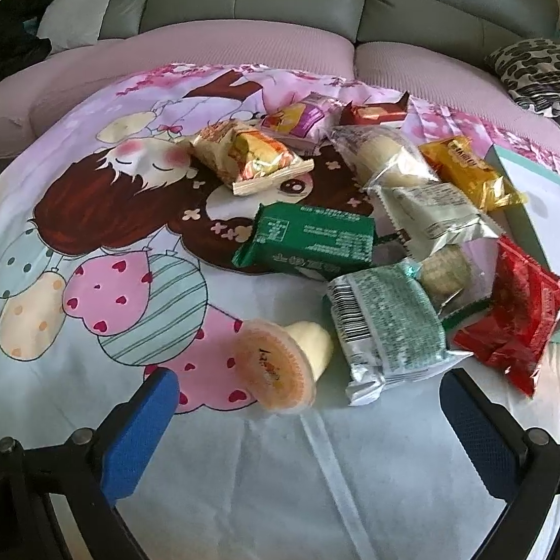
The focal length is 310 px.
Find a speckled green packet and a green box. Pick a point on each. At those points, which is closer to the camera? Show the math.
Speckled green packet: pixel (391, 332), depth ~ 14.4 cm
Green box: pixel (307, 241), depth ~ 17.4 cm
Depths: 14.4 < 17.4
Closer to the camera: speckled green packet
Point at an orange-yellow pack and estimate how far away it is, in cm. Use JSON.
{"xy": [453, 158], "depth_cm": 23.2}
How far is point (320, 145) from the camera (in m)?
0.276
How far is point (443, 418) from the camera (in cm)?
14.5
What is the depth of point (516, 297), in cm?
15.5
